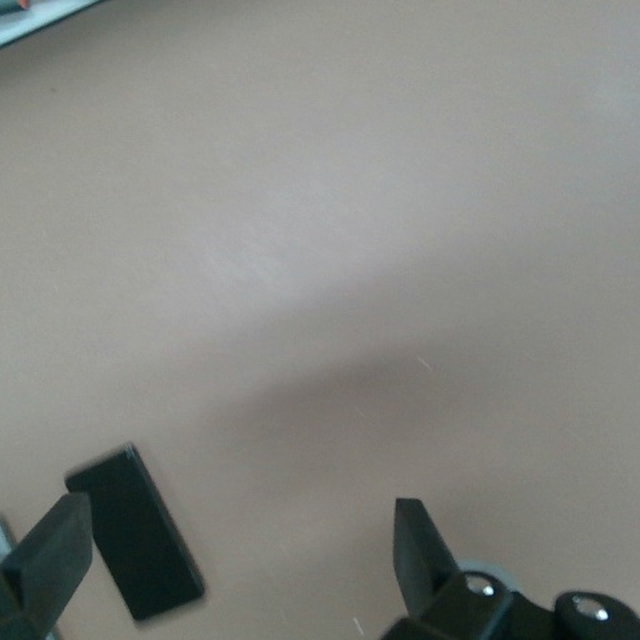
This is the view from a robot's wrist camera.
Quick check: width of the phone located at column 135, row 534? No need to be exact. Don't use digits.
eight centimetres
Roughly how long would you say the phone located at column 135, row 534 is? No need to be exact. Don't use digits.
fifteen centimetres
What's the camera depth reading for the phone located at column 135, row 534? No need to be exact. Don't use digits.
forty-seven centimetres
